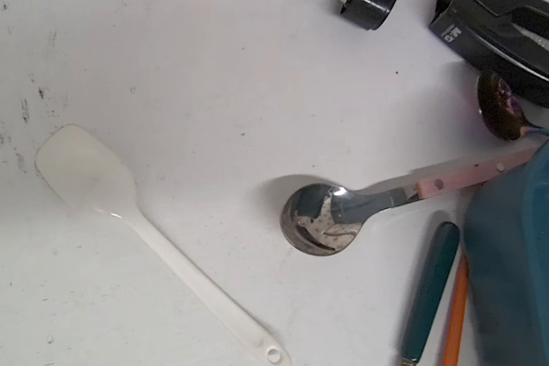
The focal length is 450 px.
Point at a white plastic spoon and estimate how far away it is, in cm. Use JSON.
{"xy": [89, 181], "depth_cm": 26.0}
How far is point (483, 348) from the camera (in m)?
0.268
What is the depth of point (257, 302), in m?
0.265
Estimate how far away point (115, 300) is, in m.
0.255
